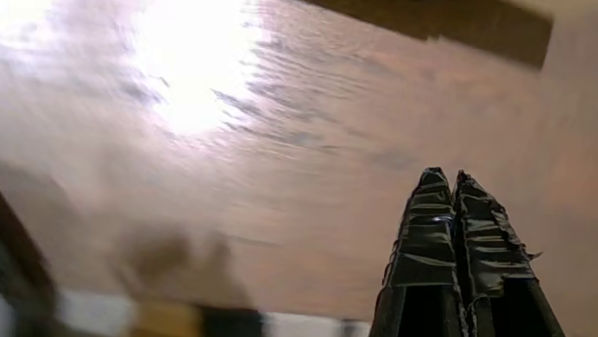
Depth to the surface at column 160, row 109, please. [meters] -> 0.700 m
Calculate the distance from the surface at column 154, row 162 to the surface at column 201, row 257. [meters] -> 0.126 m
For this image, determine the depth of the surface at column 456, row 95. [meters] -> 0.761 m
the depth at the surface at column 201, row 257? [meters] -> 0.714 m
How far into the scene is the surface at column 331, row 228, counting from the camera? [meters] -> 0.741 m
